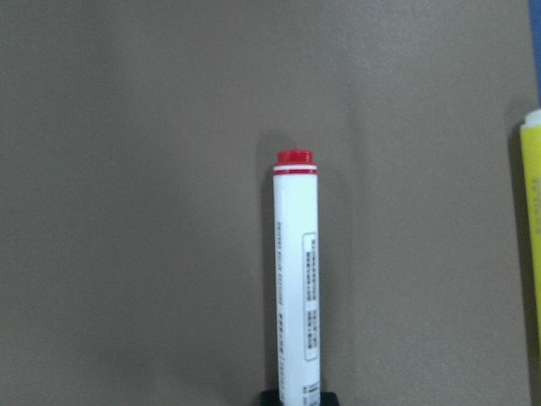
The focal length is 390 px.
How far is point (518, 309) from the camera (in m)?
0.156
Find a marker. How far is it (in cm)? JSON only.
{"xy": [296, 169], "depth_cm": 13.0}
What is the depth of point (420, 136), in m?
0.152
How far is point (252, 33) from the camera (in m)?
0.148
